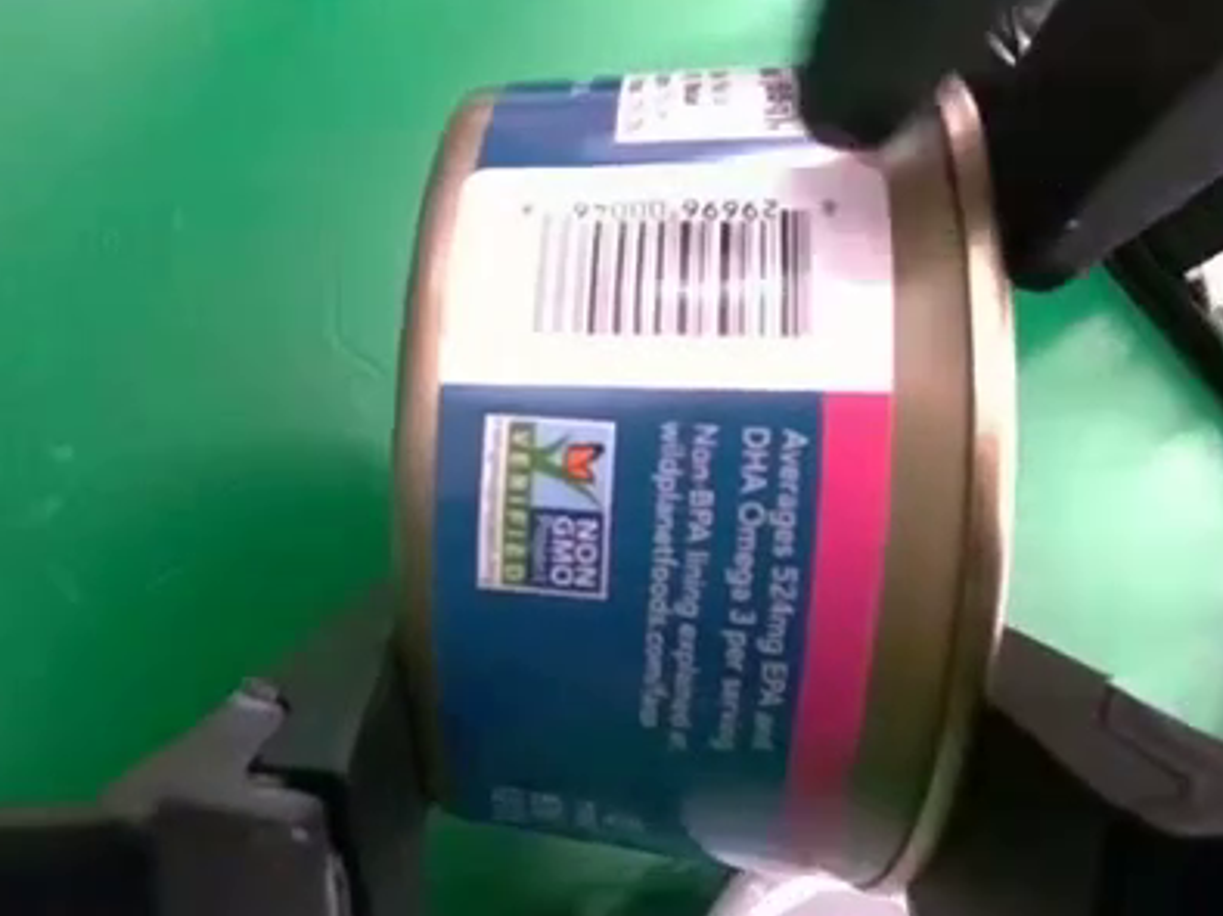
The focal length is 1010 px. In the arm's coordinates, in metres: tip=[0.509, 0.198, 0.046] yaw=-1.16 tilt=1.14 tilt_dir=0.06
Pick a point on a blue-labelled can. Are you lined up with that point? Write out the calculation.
Blue-labelled can: at (706, 454)
Where the gripper would land if lowered straight down: (443, 720)
Error right in the picture ≈ -0.024 m (measured in the arm's xy plane; from this camera angle, the point appears right of the landing spot)
Error up in the picture ≈ -0.011 m (measured in the arm's xy plane; from this camera angle, the point appears above the landing spot)
Picture right, in the arm's axes = (cos(yaw), sin(yaw)) = (cos(-1.16), sin(-1.16)) = (0.399, -0.917)
Picture up, in the arm's axes = (-sin(yaw), cos(yaw)) = (0.917, 0.399)
Move = error right × picture right + error up × picture up = -0.024 × (0.399, -0.917) + (-0.011) × (0.917, 0.399) = (-0.020, 0.018) m
New position = tip + move = (0.509, 0.198) + (-0.020, 0.018) = (0.489, 0.216) m
Length of the move = √((-0.020)² + 0.018²) = 0.027 m
Lined up (within 0.02 m)? 0.027 ≥ 0.02, so no
